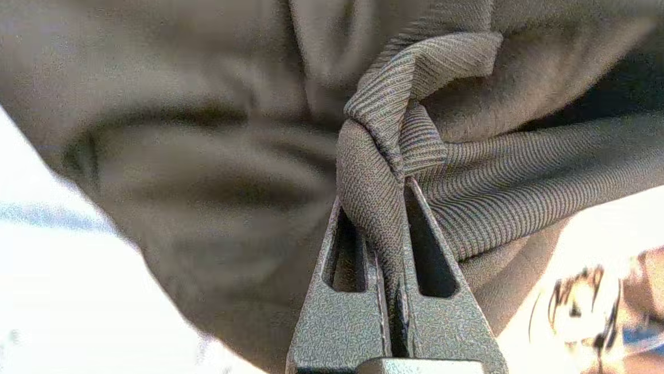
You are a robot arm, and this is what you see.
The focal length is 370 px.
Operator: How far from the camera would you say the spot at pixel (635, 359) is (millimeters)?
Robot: ~1146 millimeters.
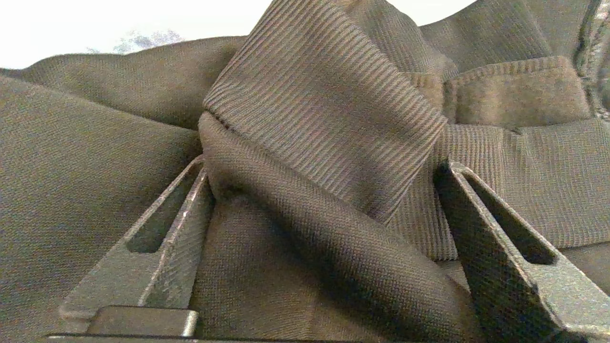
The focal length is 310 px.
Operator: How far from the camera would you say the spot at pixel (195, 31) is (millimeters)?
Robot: ~152 millimeters.
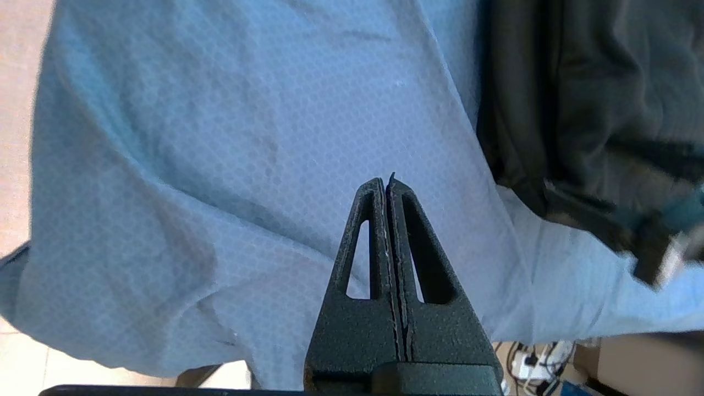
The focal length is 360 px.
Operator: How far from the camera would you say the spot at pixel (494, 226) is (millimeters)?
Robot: ~345 millimeters.
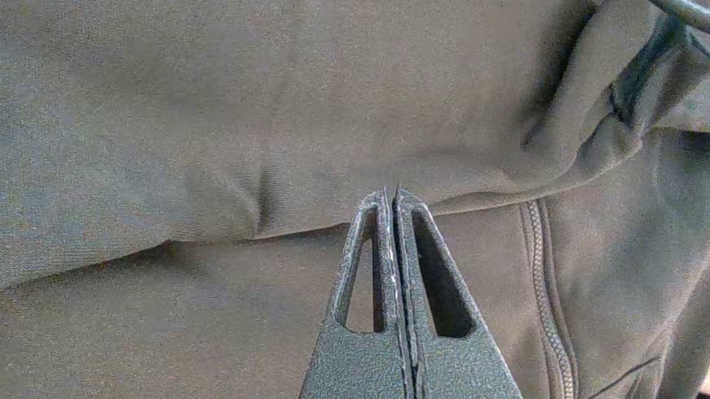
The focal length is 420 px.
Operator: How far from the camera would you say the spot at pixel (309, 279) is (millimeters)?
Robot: ~182 millimeters.
